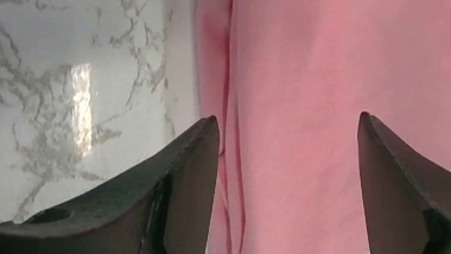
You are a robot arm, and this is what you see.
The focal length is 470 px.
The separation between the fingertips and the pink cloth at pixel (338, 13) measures 63 mm.
